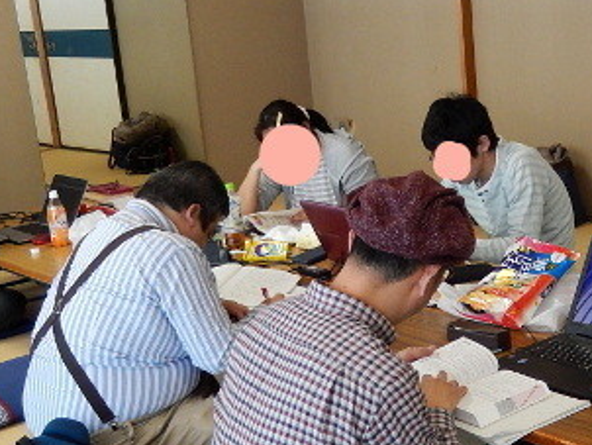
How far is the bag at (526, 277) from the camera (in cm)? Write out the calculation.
Endpoints: (549, 243), (483, 320)
True size ~ 27.3 cm
Size in the image = sqrt((549 - 483)**2 + (320 - 243)**2) = 101 px
Focal length ~ 1160 px
Depth = focal length * true size / size in the image = 1160 * 27.3 / 101 = 313.5 cm
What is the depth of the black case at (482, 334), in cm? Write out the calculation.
Endpoints: (446, 327), (511, 343)
True size ~ 16.4 cm
Size in the image = sqrt((511 - 446)**2 + (343 - 327)**2) = 67 px
Depth = focal length * true size / size in the image = 1160 * 16.4 / 67 = 283.9 cm
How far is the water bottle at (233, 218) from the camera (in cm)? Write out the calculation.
Endpoints: (233, 184), (225, 250)
True size ~ 23.4 cm
Size in the image = sqrt((233 - 225)**2 + (250 - 184)**2) = 66 px
Depth = focal length * true size / size in the image = 1160 * 23.4 / 66 = 411.3 cm
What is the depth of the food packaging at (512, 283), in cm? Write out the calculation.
Endpoints: (549, 243), (483, 319)
True size ~ 27.2 cm
Size in the image = sqrt((549 - 483)**2 + (319 - 243)**2) = 101 px
Depth = focal length * true size / size in the image = 1160 * 27.2 / 101 = 312.4 cm
